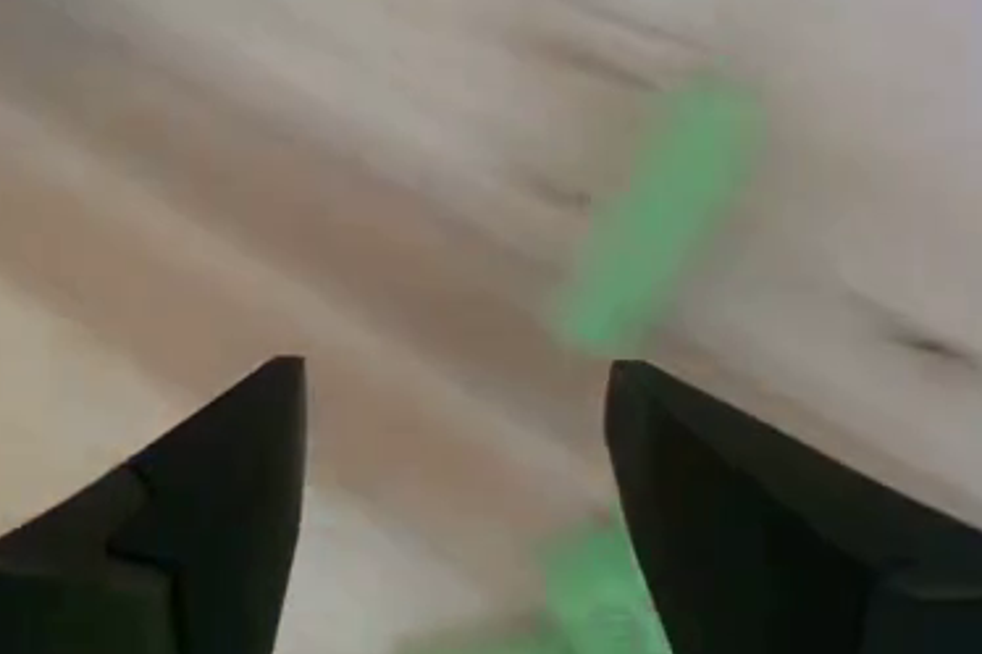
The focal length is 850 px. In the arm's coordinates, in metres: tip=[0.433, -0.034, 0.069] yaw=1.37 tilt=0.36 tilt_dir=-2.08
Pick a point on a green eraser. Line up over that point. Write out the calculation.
Green eraser: pixel (655, 221)
Spot straight below the gripper: (553, 249)
Offset right in the picture ≈ 0.020 m
Offset up in the picture ≈ 0.008 m
Picture right, in the arm's axes = (cos(yaw), sin(yaw)) = (cos(1.37), sin(1.37)) = (0.199, 0.980)
Picture up, in the arm's axes = (-sin(yaw), cos(yaw)) = (-0.980, 0.199)
Move = offset right × picture right + offset up × picture up = 0.020 × (0.199, 0.980) + 0.008 × (-0.980, 0.199) = (-0.004, 0.021) m
Target = tip + move = (0.433, -0.034) + (-0.004, 0.021) = (0.429, -0.013) m
Distance to move = √((-0.004)² + 0.021²) = 0.021 m
Lined up to begin with (within 0.02 m)? 0.021 ≥ 0.02, so no
